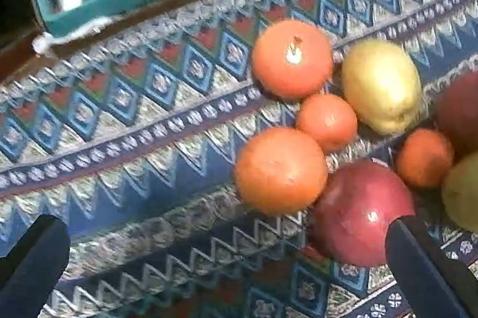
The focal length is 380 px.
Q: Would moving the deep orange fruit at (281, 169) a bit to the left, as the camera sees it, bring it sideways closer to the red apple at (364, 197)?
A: No.
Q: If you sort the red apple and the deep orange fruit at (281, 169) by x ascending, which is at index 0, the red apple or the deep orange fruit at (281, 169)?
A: The deep orange fruit.
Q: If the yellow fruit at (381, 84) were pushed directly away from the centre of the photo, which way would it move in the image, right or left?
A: Right.
